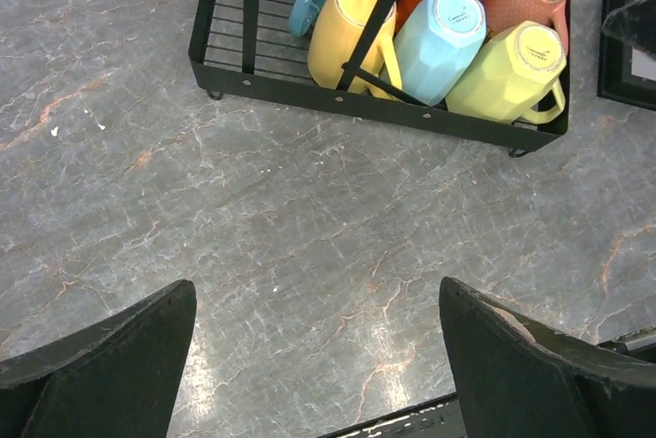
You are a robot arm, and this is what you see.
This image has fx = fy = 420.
Question: In the camera's view, would moving the gripper a little to the right bring it sideways nearer to the mug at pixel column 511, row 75?
Answer: yes

Question: A hand reaching in from which edge of the photo is less likely to knock the mug, right or left?
Answer: left

